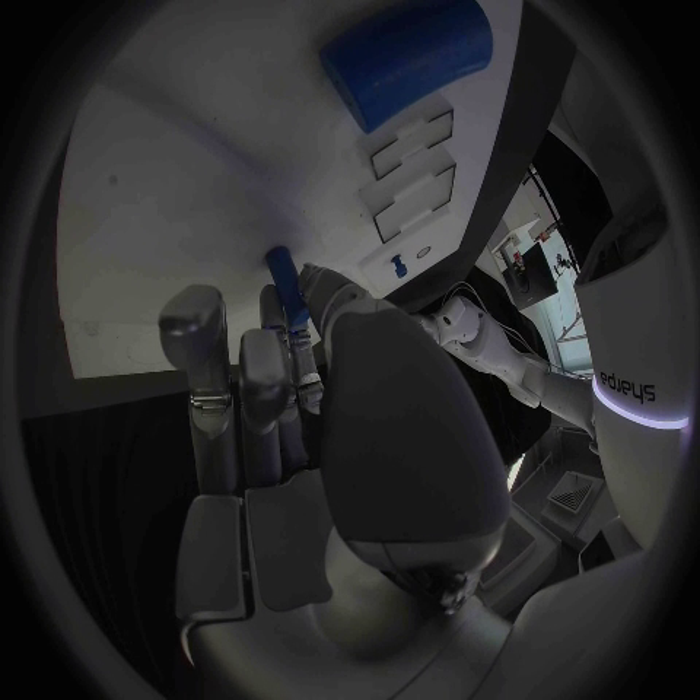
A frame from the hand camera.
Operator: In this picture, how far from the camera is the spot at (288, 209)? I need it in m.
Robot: 0.100
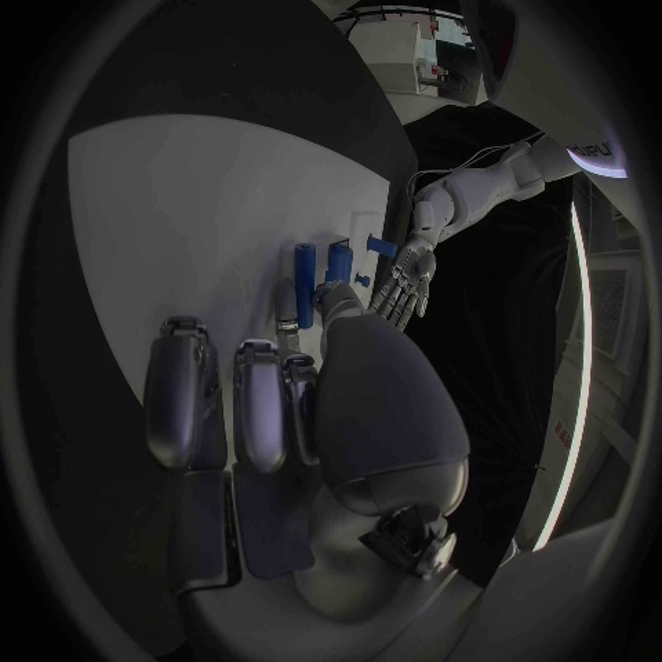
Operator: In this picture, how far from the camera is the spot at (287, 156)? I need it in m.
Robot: 0.103
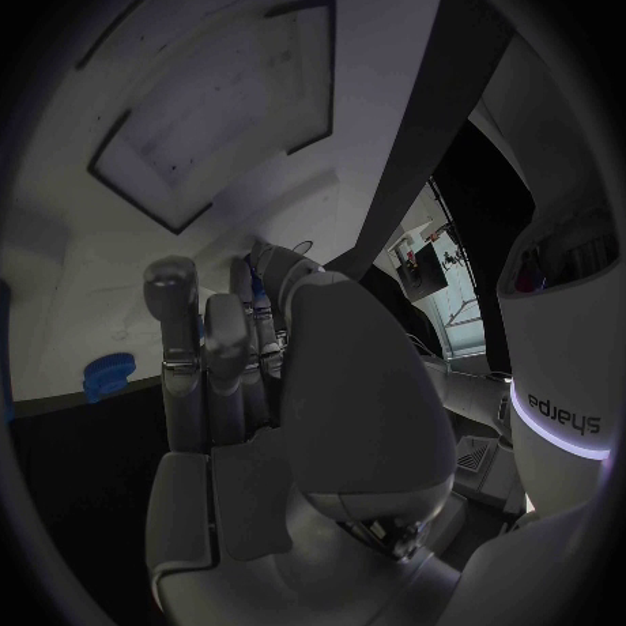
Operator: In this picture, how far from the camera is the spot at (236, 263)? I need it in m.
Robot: 0.127
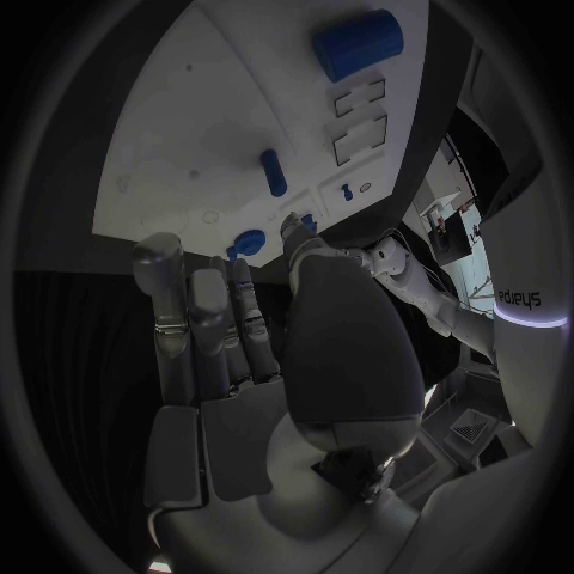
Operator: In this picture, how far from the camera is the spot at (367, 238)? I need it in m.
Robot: 0.577
